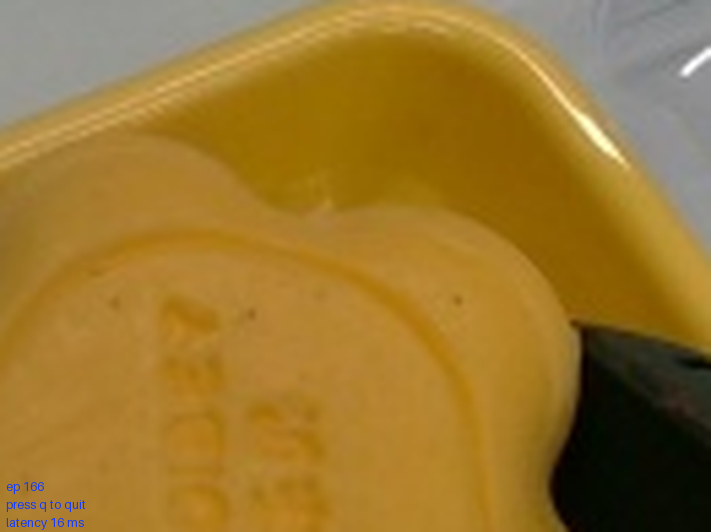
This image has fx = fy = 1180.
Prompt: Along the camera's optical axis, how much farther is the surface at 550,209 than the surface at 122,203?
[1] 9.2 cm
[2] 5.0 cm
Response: 2

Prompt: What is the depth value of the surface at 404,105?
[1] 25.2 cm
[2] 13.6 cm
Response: 2

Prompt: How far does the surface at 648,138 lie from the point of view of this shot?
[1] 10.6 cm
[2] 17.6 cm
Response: 2

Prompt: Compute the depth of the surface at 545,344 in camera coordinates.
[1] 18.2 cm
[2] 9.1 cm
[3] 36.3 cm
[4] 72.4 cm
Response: 2

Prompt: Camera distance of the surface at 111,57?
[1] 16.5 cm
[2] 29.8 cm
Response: 1

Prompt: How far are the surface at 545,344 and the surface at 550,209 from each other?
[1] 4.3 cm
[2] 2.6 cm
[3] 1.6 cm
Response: 1

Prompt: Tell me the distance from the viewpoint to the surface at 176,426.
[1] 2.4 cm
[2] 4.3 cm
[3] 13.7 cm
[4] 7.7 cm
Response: 4

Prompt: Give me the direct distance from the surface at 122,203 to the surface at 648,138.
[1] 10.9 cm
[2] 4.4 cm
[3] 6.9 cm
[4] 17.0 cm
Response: 1

